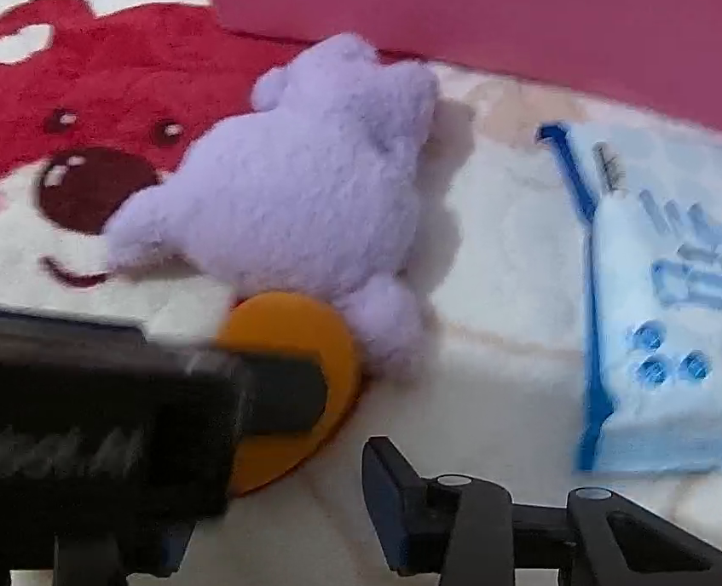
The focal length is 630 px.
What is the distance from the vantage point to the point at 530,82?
0.23 meters

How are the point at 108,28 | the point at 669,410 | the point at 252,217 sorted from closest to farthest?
1. the point at 669,410
2. the point at 252,217
3. the point at 108,28

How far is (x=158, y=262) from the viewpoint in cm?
19.8

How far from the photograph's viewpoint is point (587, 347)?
18.0cm

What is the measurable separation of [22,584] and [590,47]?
249mm

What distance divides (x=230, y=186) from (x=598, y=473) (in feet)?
0.42

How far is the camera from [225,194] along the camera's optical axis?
177mm

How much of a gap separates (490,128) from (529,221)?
0.04 metres

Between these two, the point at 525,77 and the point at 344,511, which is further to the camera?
the point at 525,77

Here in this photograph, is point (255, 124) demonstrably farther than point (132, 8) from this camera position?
No

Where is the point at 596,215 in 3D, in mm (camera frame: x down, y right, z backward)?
(-24, 72, -185)

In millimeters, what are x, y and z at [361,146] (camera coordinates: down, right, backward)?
(-42, 0, -181)

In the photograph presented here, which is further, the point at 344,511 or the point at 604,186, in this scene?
the point at 604,186

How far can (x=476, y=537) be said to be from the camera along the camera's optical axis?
0.270 feet

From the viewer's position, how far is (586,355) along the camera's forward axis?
17.9 cm

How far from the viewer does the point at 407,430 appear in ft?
0.56

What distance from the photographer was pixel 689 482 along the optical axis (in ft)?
0.52

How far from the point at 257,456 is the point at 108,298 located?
0.08 m

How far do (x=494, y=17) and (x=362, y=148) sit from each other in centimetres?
7.7

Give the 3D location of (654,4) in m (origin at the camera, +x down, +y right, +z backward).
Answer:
(-0.093, 0.098, -0.179)

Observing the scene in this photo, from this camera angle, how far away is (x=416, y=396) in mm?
176

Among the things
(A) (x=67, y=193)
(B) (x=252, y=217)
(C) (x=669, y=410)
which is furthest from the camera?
(A) (x=67, y=193)

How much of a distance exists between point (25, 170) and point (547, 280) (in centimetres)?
19.2
